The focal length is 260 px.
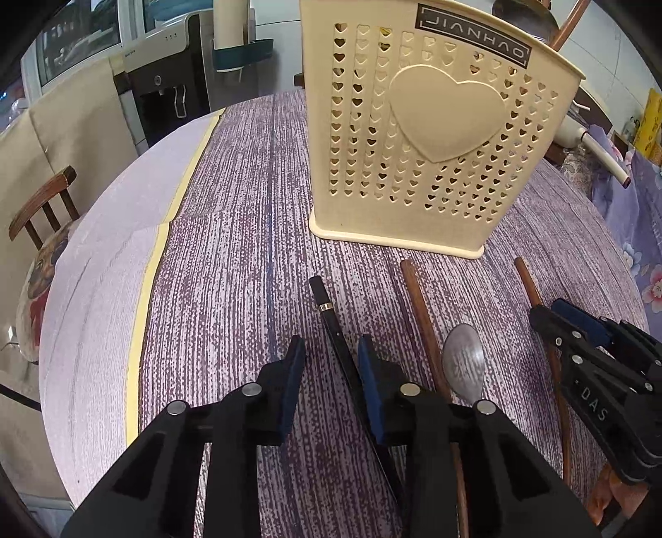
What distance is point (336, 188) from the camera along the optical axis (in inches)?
5.45

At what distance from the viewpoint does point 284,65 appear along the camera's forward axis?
56.3cm

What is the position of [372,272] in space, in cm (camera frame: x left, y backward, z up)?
(-2.6, -15.7, 0.4)

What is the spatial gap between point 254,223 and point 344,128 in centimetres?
10.0

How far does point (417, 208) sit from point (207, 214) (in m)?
0.153

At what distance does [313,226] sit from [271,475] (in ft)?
0.502

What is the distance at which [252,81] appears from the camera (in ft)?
1.897

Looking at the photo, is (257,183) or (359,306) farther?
(257,183)

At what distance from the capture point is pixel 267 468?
92mm

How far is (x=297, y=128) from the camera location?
275 millimetres

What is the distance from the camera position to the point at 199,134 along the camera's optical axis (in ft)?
0.908

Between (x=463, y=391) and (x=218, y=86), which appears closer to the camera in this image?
(x=463, y=391)

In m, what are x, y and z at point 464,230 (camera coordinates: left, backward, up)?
(-0.087, -0.149, 0.031)

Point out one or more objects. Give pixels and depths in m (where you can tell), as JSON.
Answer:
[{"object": "wooden chair", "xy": [46, 203]}, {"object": "cream utensil holder", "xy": [435, 137], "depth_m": 0.099}, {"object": "yellow strip", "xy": [157, 257], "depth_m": 0.158}, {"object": "metal spoon", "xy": [464, 364], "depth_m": 0.115}, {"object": "black chopstick", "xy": [327, 306], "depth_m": 0.141}, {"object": "brown chopstick", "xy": [418, 298], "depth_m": 0.143}]

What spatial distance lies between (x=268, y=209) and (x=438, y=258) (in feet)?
0.427

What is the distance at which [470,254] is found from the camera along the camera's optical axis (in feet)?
0.538

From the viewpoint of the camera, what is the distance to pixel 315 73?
0.082 metres
